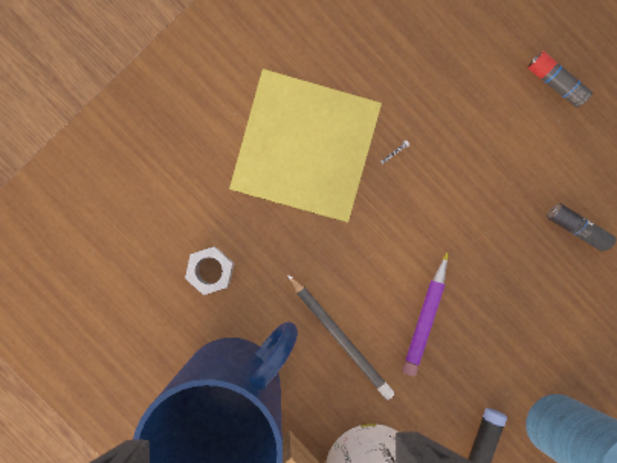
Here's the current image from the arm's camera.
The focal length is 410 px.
what's the real distance the pen at (342, 339) to the surface at (469, 5)
=> Roughly 282 mm.
How far is the mug at (219, 433) from where the picture was taken?
=> 302 mm.
The surface at (594, 457) and the nut at (196, 272): distance?
=> My estimate is 293 mm.
